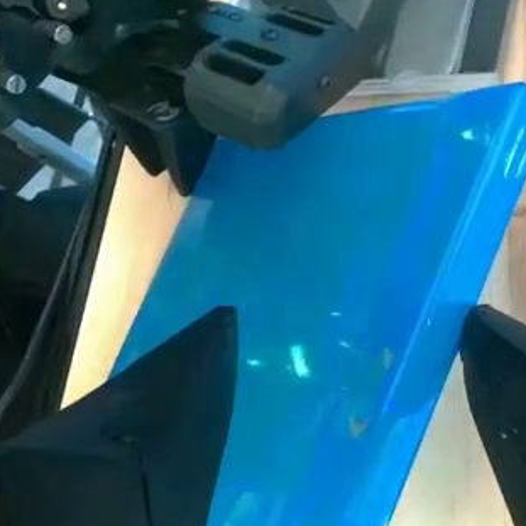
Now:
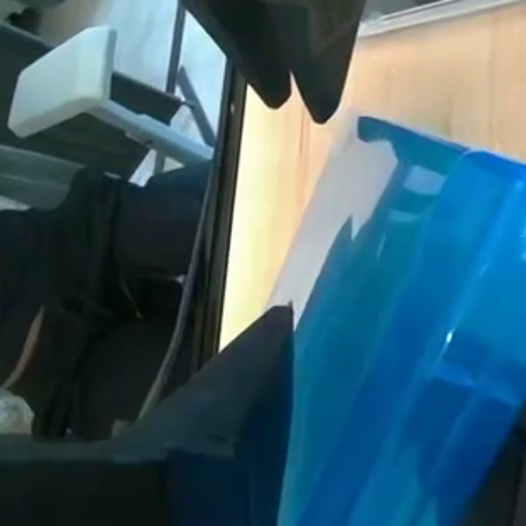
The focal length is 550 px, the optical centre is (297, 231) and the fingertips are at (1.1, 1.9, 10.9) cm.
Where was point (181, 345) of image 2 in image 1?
[34, 373]
